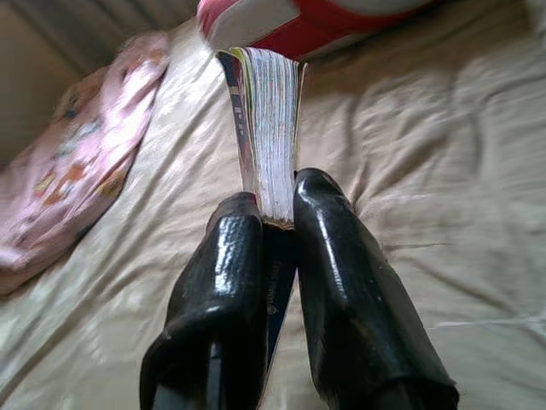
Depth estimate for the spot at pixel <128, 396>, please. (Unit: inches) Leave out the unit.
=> 16.3
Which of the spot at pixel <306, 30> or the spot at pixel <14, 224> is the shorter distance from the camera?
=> spot at pixel <306, 30>
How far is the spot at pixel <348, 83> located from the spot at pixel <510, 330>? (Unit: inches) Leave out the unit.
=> 17.3
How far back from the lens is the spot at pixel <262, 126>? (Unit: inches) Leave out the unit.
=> 4.0
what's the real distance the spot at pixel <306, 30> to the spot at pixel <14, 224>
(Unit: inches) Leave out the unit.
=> 34.5
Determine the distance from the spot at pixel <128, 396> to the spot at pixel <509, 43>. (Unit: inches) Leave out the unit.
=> 25.8
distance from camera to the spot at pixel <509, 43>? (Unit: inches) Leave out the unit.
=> 17.1
